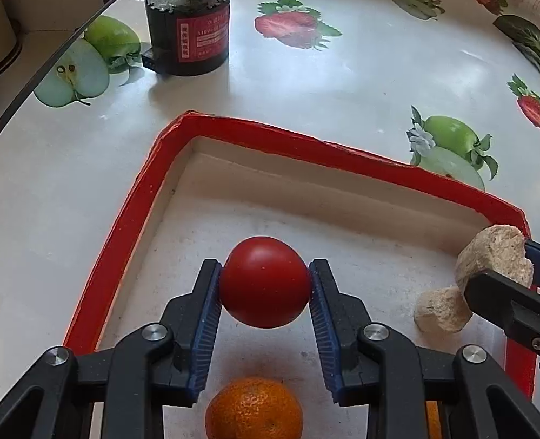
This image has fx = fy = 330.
which of the red-rimmed tray at pixel (130,218) and the tablecloth at pixel (362,72) does the camera see from farther away
The tablecloth.
Tell me if the red tomato at pixel (265,281) is farther away than the point at (151,261). Write 1 for yes and 0 for no.
0
Tell me how far it is between the point at (188,322) and the red-rimmed tray at pixel (130,218).
~0.067 meters.
Which would the camera see as farther away: the point at (198,221) or the point at (154,90)?
The point at (154,90).
